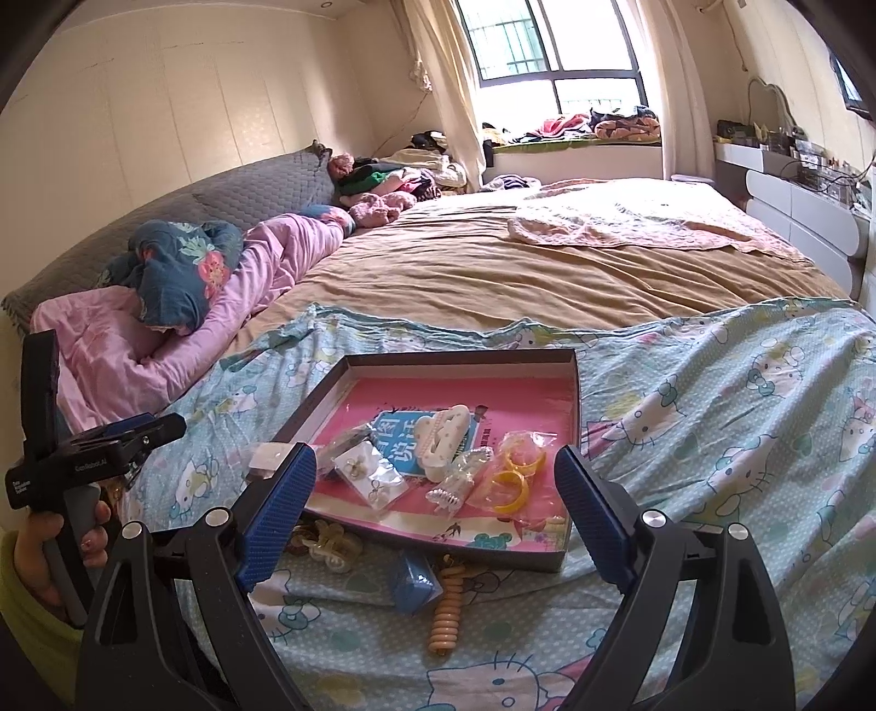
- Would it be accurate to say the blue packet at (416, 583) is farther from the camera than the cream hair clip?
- No.
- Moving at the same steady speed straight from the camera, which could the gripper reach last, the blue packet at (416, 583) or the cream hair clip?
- The cream hair clip.
